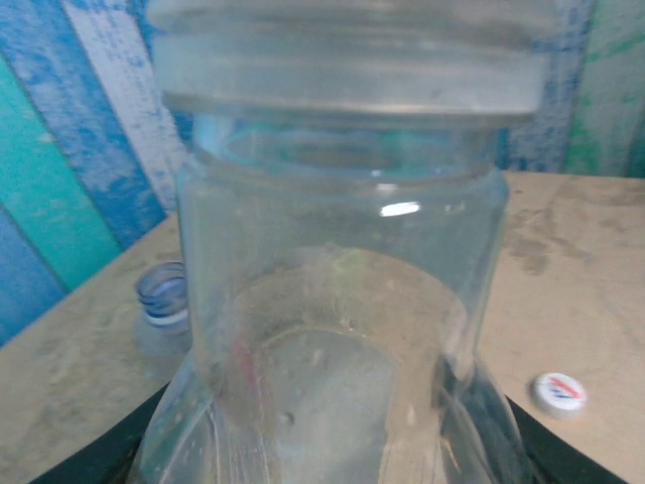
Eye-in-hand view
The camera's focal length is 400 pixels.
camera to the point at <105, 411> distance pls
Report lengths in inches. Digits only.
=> 14
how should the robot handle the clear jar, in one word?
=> gently
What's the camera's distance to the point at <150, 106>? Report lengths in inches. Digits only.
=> 24
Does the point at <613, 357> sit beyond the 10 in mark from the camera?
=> Yep.
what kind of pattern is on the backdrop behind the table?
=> distressed painted stripes
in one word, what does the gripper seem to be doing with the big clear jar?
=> holding
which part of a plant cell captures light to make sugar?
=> the chloroplast
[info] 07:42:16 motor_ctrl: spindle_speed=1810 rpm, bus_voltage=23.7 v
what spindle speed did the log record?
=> 1810 rpm
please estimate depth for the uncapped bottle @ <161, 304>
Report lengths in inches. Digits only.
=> 8
